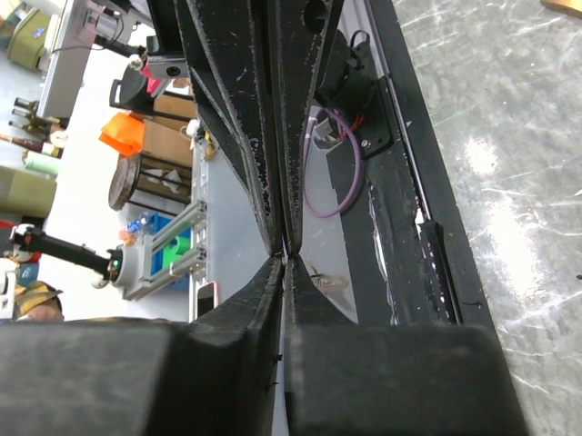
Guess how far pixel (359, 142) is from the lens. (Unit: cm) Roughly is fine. I'd say 52 cm.
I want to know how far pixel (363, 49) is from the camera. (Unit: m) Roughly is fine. Approximately 0.57 m.
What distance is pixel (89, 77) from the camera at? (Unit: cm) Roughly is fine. Maybe 250 cm.
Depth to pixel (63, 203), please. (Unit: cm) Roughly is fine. Looks like 210 cm.
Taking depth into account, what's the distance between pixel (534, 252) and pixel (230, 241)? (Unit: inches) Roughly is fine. Around 21 in.
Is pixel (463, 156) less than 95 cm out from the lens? yes
